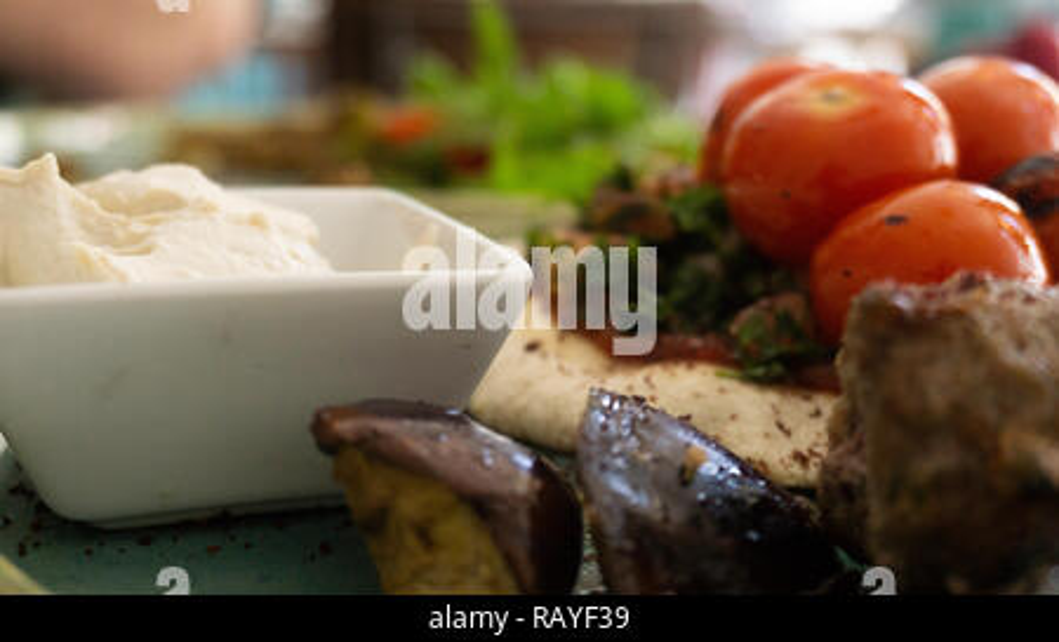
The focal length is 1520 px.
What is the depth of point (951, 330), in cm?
21.5
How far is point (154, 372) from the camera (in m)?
0.236
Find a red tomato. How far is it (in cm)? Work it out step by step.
Pixel: (921, 245)
Endpoints: (810, 271), (1027, 222)
Apparent size = √((1027 − 810)² + (271 − 222)²) = 222 px
Real size ≈ 4.1 cm
Distance from the camera = focal length × real size / apparent size = 1520 × 4.1 / 222 = 28.1 cm
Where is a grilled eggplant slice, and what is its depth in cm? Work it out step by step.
Pixel: (450, 502)
Endpoints: (314, 424), (577, 570)
Apparent size = √((577 − 314)² + (570 − 424)²) = 301 px
Real size ≈ 4.3 cm
Distance from the camera = focal length × real size / apparent size = 1520 × 4.3 / 301 = 21.7 cm
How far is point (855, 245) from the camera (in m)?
0.288
